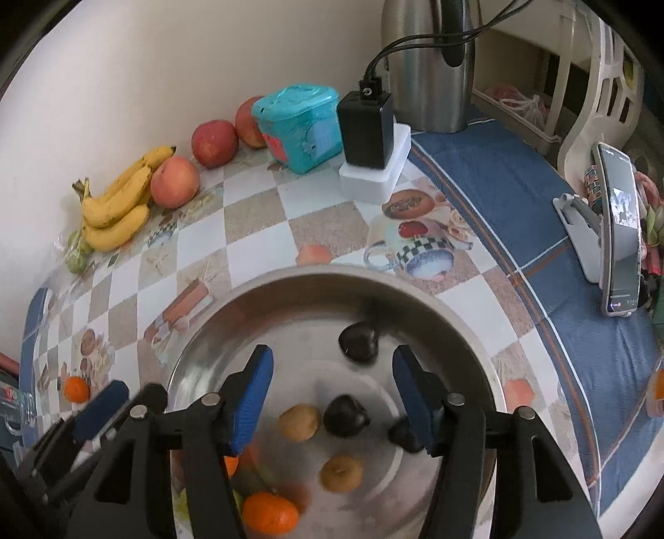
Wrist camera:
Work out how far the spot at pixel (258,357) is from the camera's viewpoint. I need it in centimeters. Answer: It's about 10.7 cm away.
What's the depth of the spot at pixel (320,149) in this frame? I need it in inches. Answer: It's 10.0 in away.
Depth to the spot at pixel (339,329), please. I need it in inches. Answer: That's 7.2 in.
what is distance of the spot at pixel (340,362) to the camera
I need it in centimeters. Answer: It's roughly 17.4 cm from the lens.
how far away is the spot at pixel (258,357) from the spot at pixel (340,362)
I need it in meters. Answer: The distance is about 0.081 m.
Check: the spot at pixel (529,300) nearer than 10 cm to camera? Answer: No.
